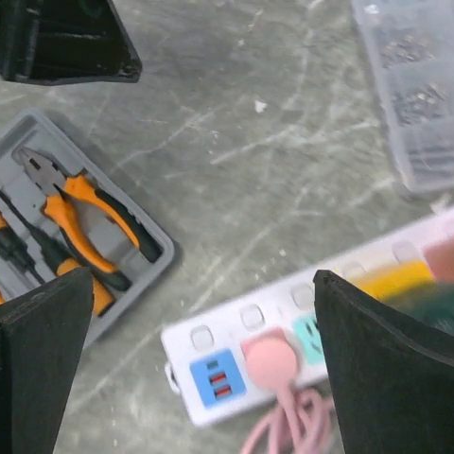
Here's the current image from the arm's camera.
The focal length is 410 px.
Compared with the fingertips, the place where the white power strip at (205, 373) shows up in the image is lower.
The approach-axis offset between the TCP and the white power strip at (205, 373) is 0.032 metres.
